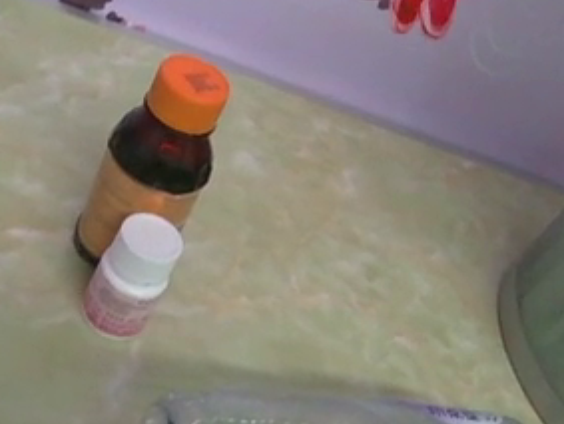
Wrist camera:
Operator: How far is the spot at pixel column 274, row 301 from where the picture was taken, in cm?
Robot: about 38.1 cm
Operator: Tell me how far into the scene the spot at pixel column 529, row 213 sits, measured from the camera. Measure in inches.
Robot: about 22.1 in
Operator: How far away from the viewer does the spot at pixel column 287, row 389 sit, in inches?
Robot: about 13.6 in
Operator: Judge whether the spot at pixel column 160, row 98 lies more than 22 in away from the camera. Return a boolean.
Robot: false
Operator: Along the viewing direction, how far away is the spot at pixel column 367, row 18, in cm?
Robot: about 53.6 cm
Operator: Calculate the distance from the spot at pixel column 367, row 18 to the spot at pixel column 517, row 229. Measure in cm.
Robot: about 17.2 cm
